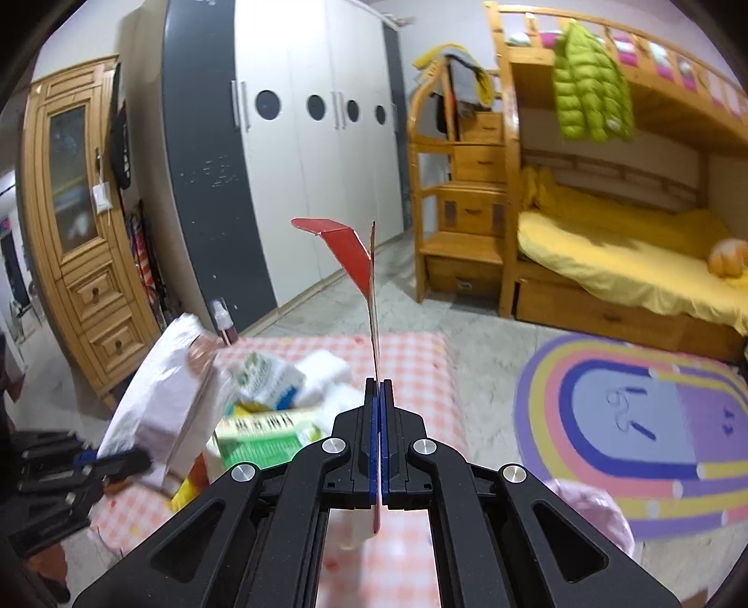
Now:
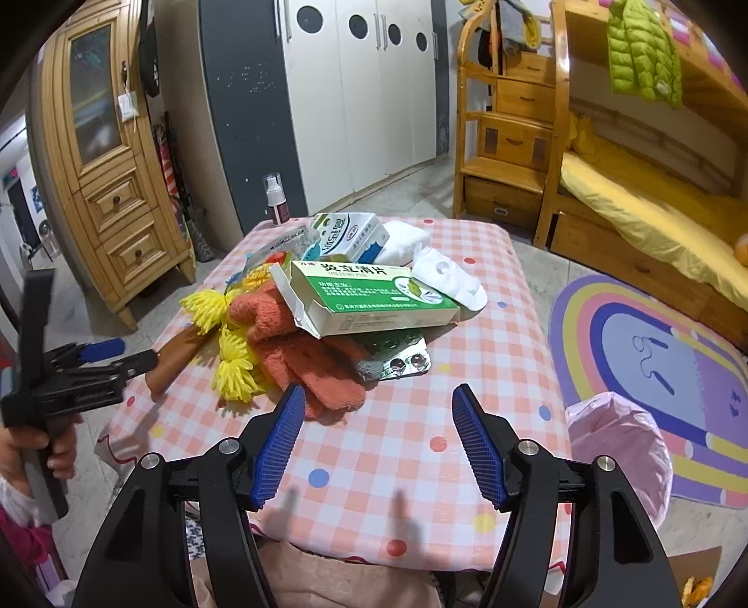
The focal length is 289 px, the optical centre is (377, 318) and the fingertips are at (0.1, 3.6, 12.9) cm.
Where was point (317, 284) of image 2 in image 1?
[225, 448]
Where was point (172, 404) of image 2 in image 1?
[143, 511]
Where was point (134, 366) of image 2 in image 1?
[108, 472]
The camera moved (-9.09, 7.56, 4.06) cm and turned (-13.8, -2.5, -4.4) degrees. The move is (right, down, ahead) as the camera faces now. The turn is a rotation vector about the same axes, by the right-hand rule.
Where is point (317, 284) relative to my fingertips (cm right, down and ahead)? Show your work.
Same point in image 1: (225, 448)
Lens distortion: too large to triangulate
Depth ≈ 20.4 cm
Right of the camera = (x − centre x) × depth / focal length = (317 − 377) × 20.4 / 289 = -4.2 cm
Down from the camera = (y − centre y) × depth / focal length = (284 − 318) × 20.4 / 289 = -2.4 cm
From the fingertips = (right, down, depth) − fingertips = (-4.2, -2.4, 20.4) − (0.1, 3.6, 12.9) = (-4.3, -6.0, 7.5) cm
If I closed now, would that point be between the fingertips? no
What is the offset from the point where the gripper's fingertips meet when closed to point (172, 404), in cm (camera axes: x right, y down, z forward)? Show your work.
Same point in image 1: (143, 511)
Lens distortion: too large to triangulate
Depth ≈ 22.1 cm
Right of the camera ≈ -20.2 cm
Down from the camera ≈ 8.5 cm
From the fingertips = (right, down, depth) − fingertips = (-20.2, 8.5, 22.1) − (0.1, 3.6, 12.9) = (-20.3, 4.9, 9.2) cm
If I closed now, would that point be between the fingertips? no
